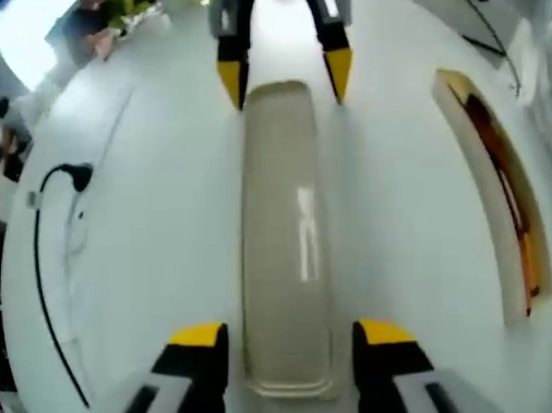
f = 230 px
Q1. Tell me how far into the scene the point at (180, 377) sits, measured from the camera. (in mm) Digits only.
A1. 60

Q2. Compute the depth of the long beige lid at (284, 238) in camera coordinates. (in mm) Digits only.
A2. 140

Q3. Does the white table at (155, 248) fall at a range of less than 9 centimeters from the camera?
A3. No

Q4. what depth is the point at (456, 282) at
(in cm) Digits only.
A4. 10.7

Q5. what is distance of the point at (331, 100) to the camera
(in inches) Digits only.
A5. 7.1

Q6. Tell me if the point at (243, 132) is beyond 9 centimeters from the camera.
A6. Yes

